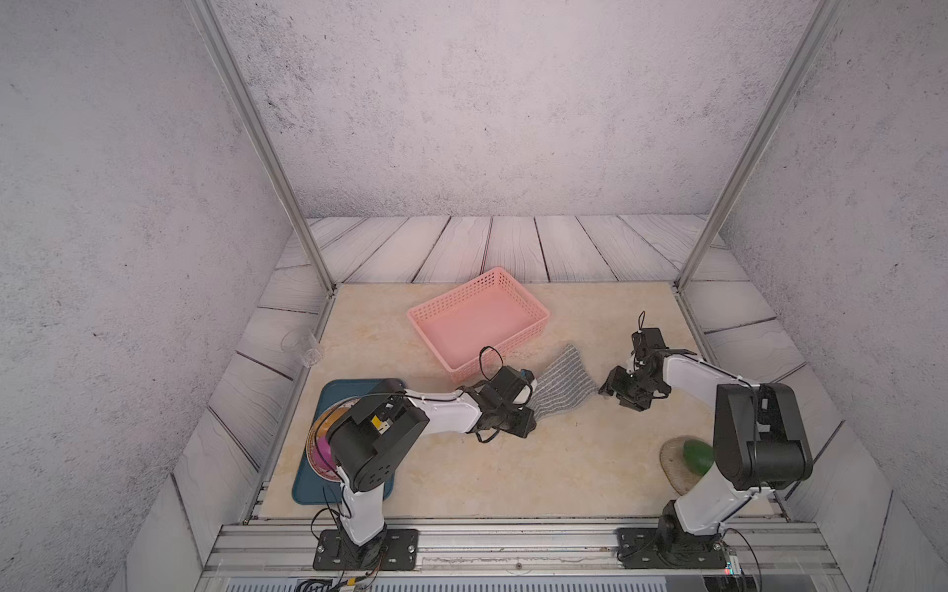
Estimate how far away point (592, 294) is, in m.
1.216
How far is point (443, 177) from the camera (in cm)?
99.7
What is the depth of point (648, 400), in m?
0.862
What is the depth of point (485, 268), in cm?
122.3
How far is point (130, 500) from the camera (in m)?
0.572
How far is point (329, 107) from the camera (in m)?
0.858
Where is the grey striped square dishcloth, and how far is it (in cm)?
(562, 380), 93.0 cm
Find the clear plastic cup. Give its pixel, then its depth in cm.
(300, 343), 104.3 cm
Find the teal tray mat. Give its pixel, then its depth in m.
(389, 475), 0.515 m
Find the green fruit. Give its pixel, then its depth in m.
(696, 454), 0.859 m
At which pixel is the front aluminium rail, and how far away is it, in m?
(759, 549), 0.757 m
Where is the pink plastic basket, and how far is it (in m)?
(492, 310), 1.143 m
